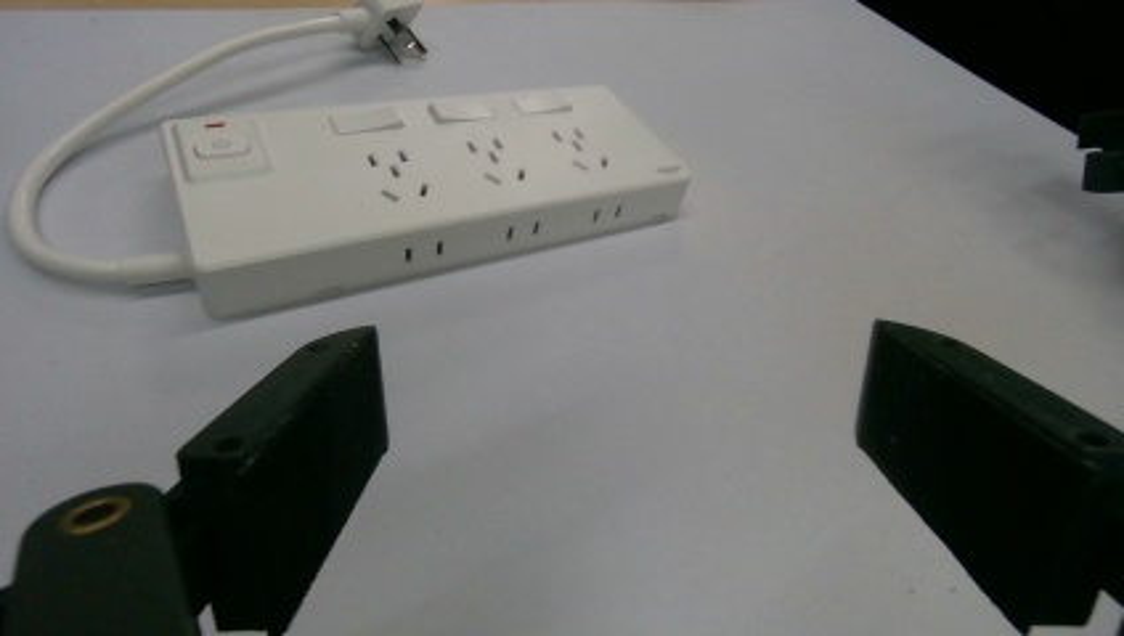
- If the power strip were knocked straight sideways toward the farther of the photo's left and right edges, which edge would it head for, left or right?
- right
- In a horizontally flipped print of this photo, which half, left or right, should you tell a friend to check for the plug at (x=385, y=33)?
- right
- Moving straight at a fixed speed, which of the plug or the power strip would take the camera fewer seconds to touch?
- the power strip
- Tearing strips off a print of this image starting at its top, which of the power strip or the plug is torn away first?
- the plug
